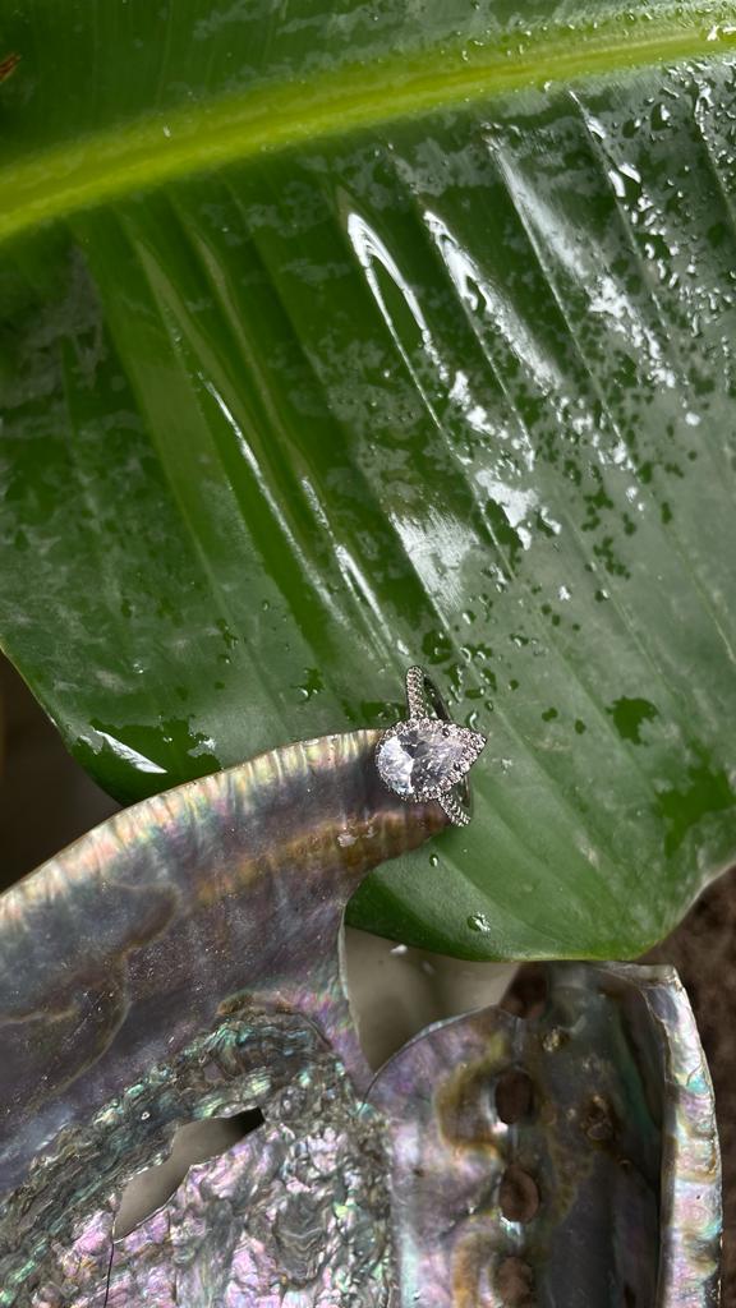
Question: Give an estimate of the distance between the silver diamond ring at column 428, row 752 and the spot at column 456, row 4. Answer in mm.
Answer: 85

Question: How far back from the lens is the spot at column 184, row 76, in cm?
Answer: 22

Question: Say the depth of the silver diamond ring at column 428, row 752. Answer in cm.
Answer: 22

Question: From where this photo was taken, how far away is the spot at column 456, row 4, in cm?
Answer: 22

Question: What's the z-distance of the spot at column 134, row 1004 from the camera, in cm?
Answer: 21

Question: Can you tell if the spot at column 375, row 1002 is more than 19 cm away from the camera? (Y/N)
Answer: Y

